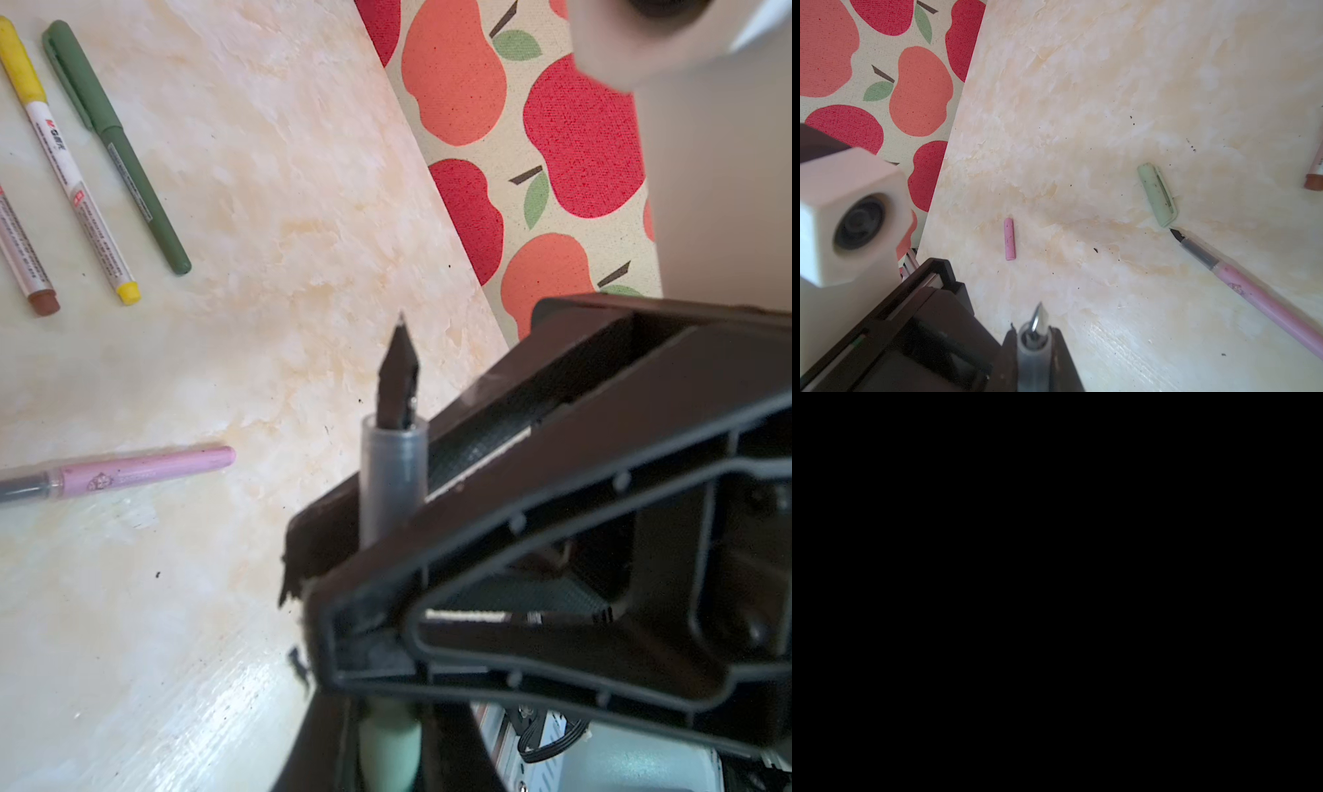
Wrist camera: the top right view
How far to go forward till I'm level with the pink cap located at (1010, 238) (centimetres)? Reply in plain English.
It's 23.1 cm.

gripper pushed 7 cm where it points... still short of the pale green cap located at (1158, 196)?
Yes

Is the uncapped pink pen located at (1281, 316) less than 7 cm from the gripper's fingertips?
No

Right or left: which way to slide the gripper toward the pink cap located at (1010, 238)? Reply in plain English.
The pink cap located at (1010, 238)? left.

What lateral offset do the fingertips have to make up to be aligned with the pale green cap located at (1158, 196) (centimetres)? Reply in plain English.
Close to 11.8 cm right.

